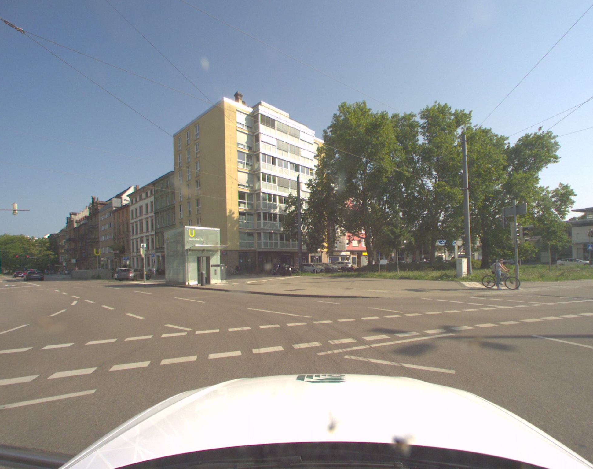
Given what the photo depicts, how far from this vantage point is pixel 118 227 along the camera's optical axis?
7338 centimetres

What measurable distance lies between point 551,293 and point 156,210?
5745 centimetres

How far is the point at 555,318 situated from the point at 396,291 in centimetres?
692

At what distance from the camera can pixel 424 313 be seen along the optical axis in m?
7.02

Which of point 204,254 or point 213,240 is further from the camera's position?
point 204,254

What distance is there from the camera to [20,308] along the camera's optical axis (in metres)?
10.5

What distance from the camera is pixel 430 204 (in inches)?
1465

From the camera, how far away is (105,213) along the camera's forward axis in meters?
81.9

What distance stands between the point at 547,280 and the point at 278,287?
1516 cm

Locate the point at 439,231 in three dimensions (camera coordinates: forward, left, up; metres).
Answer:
(35.89, -17.87, 0.34)

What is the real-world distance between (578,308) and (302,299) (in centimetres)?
795

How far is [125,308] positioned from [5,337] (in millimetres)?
3341

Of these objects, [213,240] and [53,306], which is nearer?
[53,306]

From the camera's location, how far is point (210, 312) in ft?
25.8

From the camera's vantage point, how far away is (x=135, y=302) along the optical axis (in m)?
10.8

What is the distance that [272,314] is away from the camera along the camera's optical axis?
7402 mm

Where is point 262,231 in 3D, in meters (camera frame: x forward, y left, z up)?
(41.38, 4.51, 0.32)

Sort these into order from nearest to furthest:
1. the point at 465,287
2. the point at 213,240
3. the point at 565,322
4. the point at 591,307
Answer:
the point at 565,322 < the point at 591,307 < the point at 465,287 < the point at 213,240

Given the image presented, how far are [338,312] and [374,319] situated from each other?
116 centimetres

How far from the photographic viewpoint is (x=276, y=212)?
4502 cm

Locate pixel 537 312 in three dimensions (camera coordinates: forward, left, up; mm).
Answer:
(6703, -5886, -1863)

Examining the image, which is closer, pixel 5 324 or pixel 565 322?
pixel 565 322

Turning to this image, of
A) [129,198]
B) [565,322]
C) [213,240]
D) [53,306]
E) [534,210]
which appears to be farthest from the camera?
[129,198]
